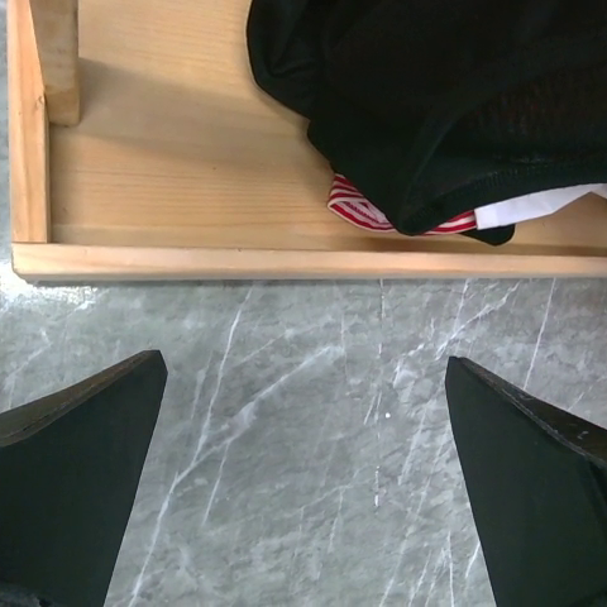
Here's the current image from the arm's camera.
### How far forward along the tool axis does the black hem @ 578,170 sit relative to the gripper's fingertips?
4.2 inches

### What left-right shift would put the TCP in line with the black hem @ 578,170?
4.7 inches right

